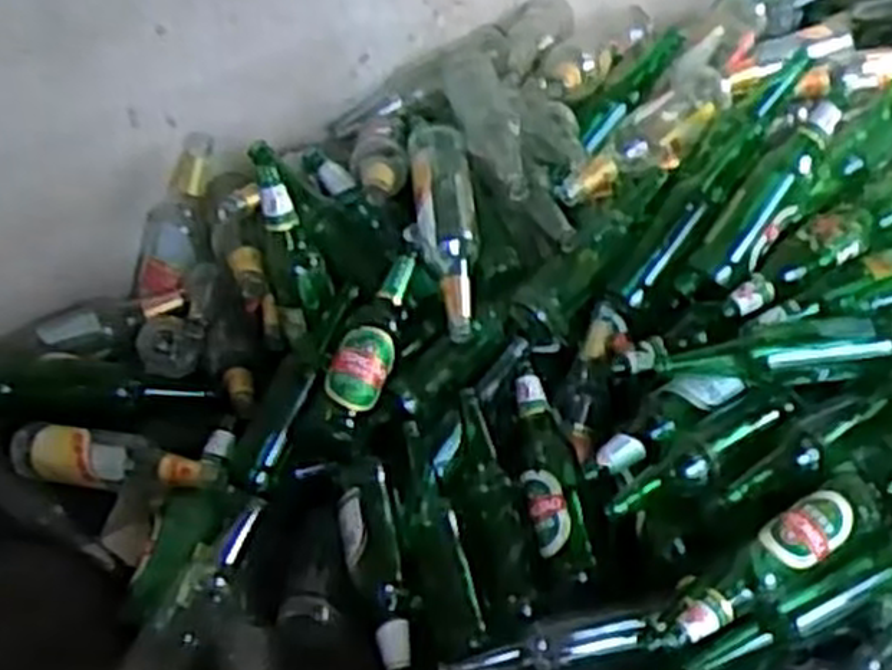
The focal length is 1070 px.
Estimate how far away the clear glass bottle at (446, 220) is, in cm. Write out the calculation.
Edge pixels: (433, 124), (463, 341)
Actual size ≈ 25.7 cm
Size in pixels = √((463 - 433)² + (341 - 124)²) = 219 px
Distance = focal length · actual size / size in pixels = 1070 · 25.7 / 219 = 125.6 cm
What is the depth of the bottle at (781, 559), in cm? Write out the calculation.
Edge pixels: (655, 641), (873, 489)
Actual size ≈ 25.6 cm
Size in pixels = √((873 - 655)² + (641 - 489)²) = 266 px
Distance = focal length · actual size / size in pixels = 1070 · 25.6 / 266 = 103.0 cm
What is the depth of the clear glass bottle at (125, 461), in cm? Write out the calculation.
Edge pixels: (8, 447), (216, 474)
Actual size ≈ 22.7 cm
Size in pixels = √((216 - 8)² + (474 - 447)²) = 210 px
Distance = focal length · actual size / size in pixels = 1070 · 22.7 / 210 = 115.7 cm
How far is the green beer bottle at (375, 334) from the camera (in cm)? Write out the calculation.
Edge pixels: (411, 250), (331, 439)
Actual size ≈ 22.7 cm
Size in pixels = √((411 - 331)² + (439 - 250)²) = 205 px
Distance = focal length · actual size / size in pixels = 1070 · 22.7 / 205 = 118.5 cm
